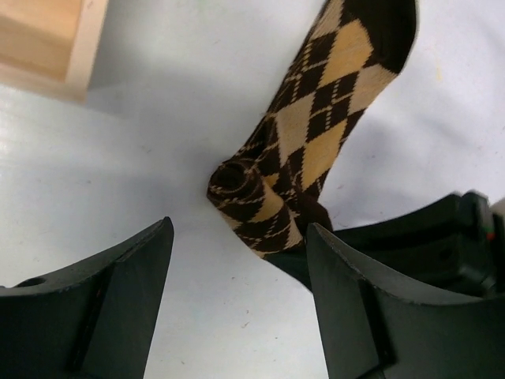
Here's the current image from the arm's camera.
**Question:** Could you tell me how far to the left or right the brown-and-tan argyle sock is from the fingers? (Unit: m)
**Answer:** right 0.014

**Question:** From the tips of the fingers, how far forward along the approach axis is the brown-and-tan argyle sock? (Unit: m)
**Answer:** 0.035

